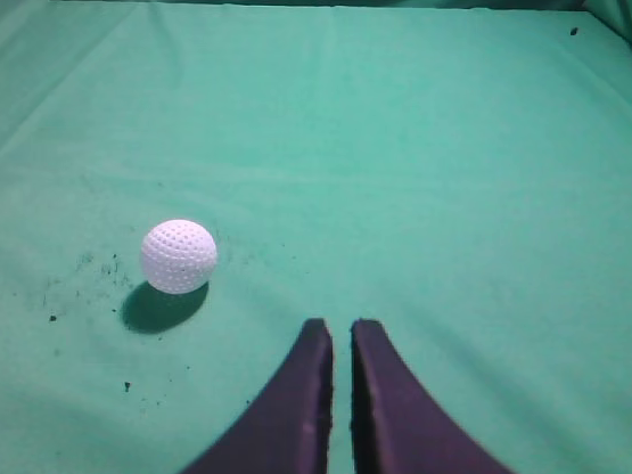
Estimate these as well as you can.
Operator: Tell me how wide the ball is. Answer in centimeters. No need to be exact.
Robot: About 4 centimeters.
